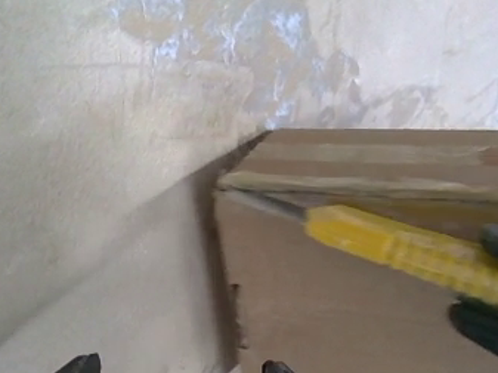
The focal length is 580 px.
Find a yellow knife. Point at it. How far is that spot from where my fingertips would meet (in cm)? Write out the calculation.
Where the fingertips would meet: at (179, 369), depth ≈ 14.8 cm
Yellow knife: at (424, 256), depth ≈ 14.0 cm
Ahead = object depth − fingertip depth = 14.0 − 14.8 = -0.8 cm
Right of the fingertips ≈ 6.0 cm
Down from the fingertips ≈ -2.9 cm
Total distance = √(ahead² + right² + down²) = √((-0.8)² + 6.0² + (-2.9)²) = 6.7 cm
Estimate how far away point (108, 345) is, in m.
0.193
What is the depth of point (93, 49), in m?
0.159
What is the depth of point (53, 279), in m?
0.168
